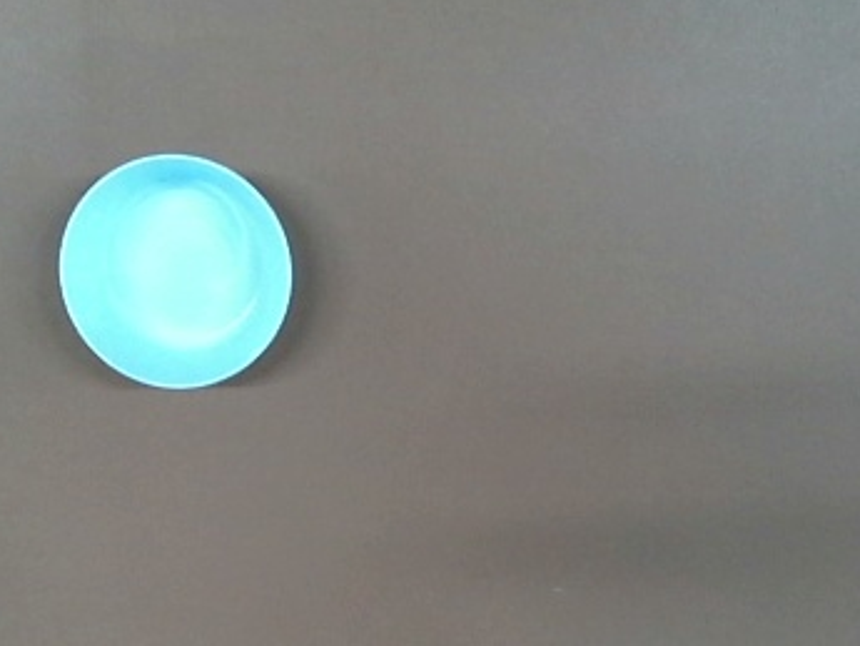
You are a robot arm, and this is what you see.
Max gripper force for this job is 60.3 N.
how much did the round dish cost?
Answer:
I can't tell the price of the dish from a photo.
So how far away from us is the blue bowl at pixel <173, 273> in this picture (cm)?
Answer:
54.0 cm
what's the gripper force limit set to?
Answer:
The gripper force limit is 60.3 N.
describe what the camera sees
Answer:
A light blue round dish, which looks like a bowl, sits on the left side of a plain grayish-brown surface with nothing else around it.
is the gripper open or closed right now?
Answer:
Can't tell, no gripper in view.
